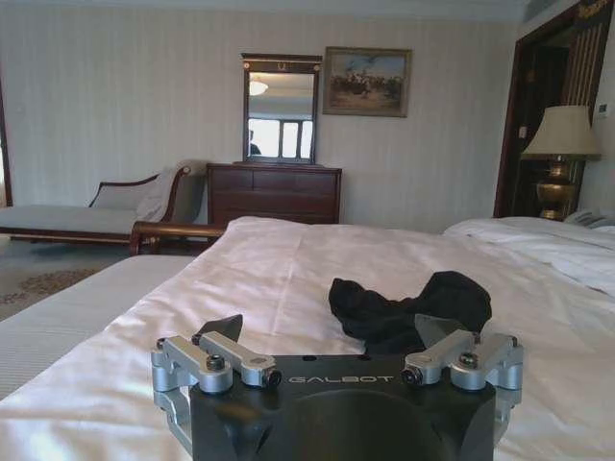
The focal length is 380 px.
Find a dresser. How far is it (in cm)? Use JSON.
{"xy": [293, 192], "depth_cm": 326.8}
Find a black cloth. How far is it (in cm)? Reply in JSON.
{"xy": [372, 319], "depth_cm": 59.5}
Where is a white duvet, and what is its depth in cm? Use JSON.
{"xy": [88, 408], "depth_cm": 41.6}
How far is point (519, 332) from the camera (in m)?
0.676
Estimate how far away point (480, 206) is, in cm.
374.5
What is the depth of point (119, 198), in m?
3.638
